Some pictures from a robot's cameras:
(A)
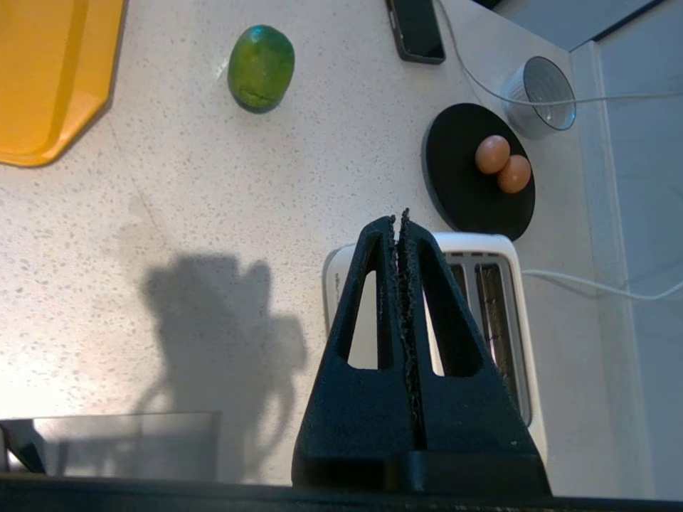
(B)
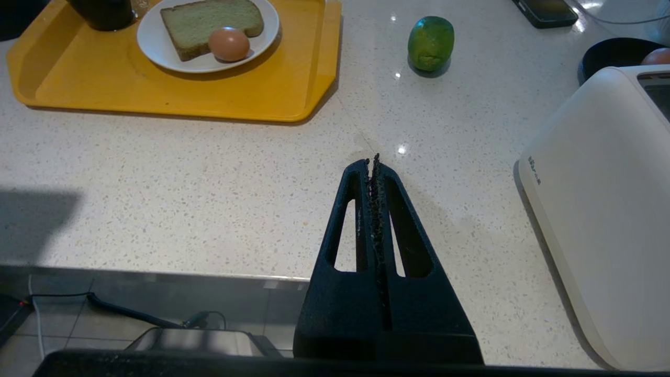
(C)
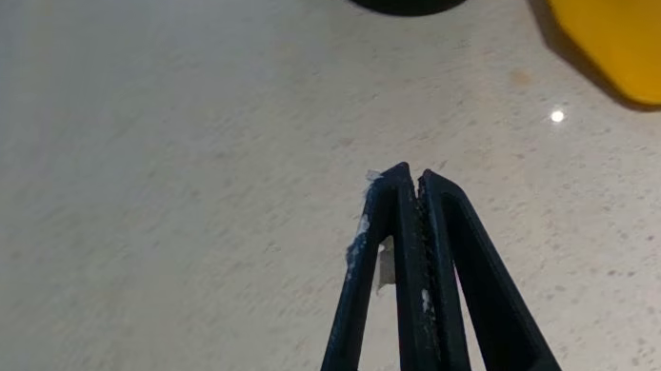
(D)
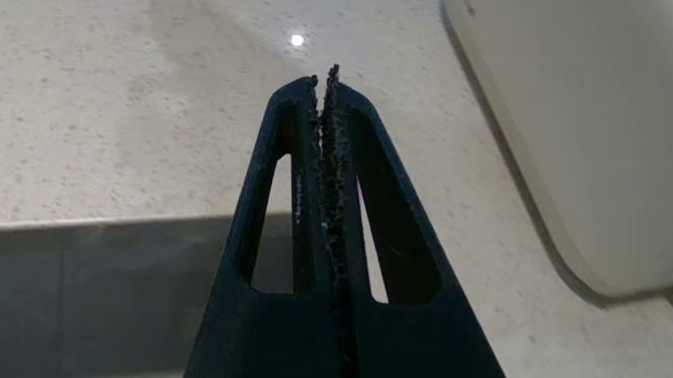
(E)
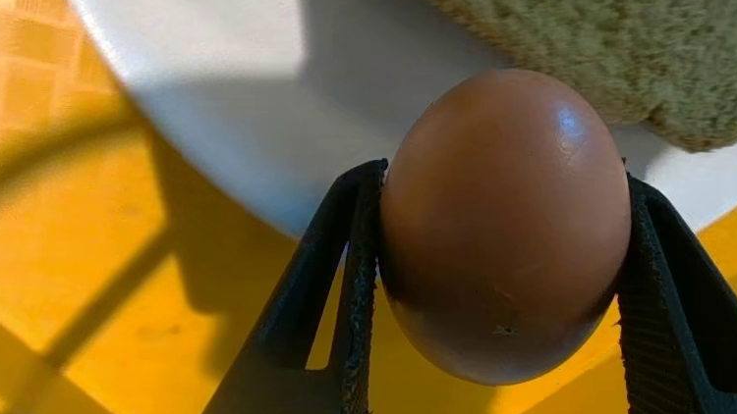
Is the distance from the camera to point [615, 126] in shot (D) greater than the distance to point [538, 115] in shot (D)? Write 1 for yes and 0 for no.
0
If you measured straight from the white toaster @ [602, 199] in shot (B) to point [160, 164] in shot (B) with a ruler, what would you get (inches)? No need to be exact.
About 17 inches, straight-line.
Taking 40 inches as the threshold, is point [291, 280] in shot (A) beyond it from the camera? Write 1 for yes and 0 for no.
0
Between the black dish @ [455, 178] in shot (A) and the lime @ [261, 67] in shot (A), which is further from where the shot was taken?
That's the black dish.
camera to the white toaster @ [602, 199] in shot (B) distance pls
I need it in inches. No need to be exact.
Depth: 10 inches.
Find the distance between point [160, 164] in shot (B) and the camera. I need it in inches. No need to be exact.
Its depth is about 16 inches.
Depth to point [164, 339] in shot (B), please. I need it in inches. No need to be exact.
34 inches or so.
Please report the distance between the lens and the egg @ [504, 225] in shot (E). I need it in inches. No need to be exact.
It's 4 inches away.
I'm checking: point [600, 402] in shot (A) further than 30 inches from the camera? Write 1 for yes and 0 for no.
0
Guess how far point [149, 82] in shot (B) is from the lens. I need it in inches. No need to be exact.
Maybe 18 inches.
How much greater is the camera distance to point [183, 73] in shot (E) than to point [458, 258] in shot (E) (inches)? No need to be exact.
1 inch.
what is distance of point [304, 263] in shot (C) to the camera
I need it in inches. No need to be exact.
Roughly 15 inches.
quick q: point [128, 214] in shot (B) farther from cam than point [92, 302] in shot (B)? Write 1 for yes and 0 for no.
0
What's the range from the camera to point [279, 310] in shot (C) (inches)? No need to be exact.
14 inches, roughly.
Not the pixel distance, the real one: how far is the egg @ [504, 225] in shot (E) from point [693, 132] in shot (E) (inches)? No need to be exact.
Somewhere around 3 inches.
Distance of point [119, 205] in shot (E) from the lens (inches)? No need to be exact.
Roughly 5 inches from the viewpoint.
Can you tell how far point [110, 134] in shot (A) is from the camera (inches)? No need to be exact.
Its depth is about 16 inches.
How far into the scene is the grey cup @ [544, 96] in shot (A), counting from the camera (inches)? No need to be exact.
It's 25 inches away.
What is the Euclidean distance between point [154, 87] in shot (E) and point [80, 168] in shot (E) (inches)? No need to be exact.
It's about 1 inch.
